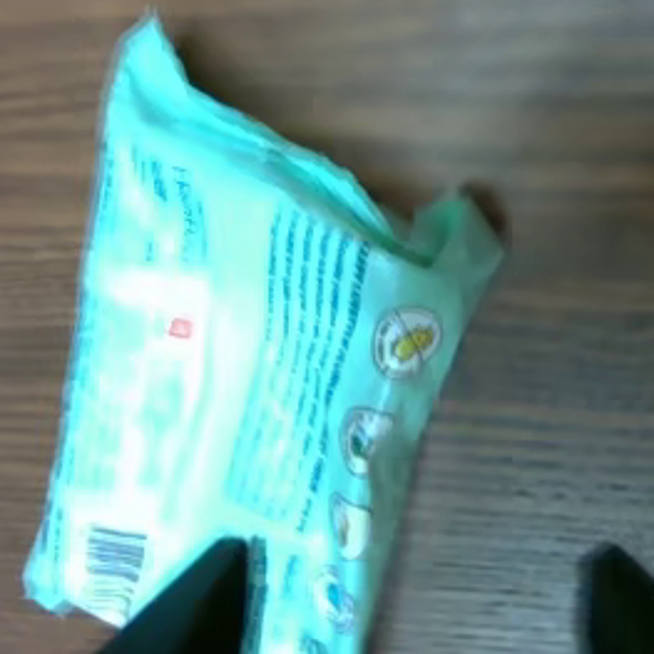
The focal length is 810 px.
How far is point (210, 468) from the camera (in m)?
0.146
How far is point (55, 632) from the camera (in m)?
0.194
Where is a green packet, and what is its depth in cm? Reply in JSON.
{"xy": [274, 304], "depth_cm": 13.2}
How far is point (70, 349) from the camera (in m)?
0.176
